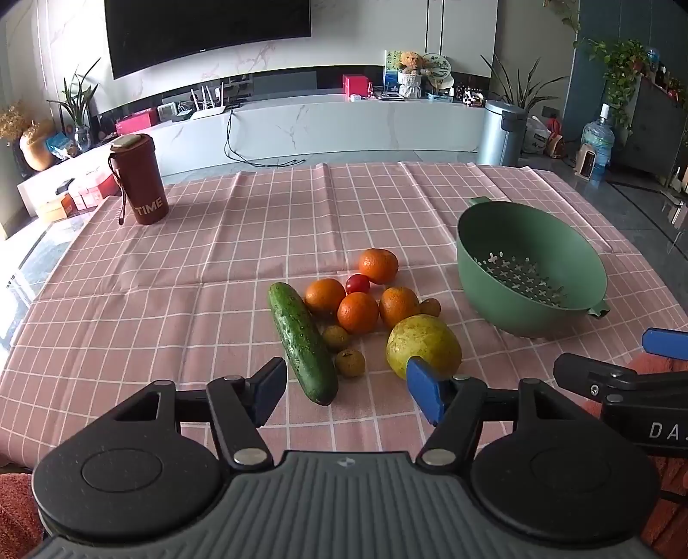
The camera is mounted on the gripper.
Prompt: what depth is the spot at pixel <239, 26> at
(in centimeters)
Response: approx. 121.6 centimeters

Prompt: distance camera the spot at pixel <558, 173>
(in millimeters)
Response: approx. 1709 millimeters

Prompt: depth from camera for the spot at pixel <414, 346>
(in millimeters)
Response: approx. 258 millimeters

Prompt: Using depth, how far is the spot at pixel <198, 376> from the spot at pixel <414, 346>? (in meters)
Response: approx. 0.214 meters

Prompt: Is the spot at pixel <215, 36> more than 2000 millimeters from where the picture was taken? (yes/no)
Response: no

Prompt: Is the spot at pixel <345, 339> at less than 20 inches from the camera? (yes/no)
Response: yes

